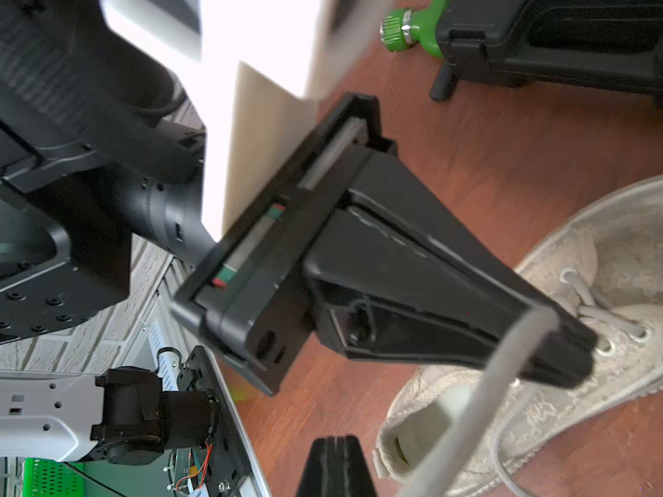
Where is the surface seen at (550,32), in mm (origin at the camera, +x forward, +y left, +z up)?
(264, -165, 152)

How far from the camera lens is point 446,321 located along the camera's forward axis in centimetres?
9.5

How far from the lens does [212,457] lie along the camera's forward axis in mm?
417

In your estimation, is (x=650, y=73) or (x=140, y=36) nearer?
(x=140, y=36)

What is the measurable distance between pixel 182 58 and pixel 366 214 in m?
0.059

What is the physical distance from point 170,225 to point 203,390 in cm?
39.9

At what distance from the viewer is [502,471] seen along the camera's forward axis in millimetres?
188

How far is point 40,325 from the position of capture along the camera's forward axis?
168mm

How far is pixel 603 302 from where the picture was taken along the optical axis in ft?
0.590

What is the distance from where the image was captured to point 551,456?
21.4cm

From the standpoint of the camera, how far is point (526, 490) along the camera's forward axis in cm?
21.6

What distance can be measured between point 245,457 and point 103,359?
0.454 m

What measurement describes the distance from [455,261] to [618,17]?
24.5 centimetres

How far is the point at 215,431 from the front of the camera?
0.422 m

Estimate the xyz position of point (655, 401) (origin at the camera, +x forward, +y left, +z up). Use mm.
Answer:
(190, -183, -81)

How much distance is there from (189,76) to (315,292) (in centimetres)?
6.2

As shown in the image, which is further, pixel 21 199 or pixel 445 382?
pixel 445 382

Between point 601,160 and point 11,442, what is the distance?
52.3cm

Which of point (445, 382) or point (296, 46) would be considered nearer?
point (296, 46)

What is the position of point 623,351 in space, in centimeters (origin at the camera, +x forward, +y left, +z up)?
(17.1, -14.7, -4.9)

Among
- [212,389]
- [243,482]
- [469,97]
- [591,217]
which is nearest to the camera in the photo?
[591,217]

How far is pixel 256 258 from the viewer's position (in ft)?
0.327

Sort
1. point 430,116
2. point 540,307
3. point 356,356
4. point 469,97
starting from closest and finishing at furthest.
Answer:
point 540,307 < point 356,356 < point 469,97 < point 430,116
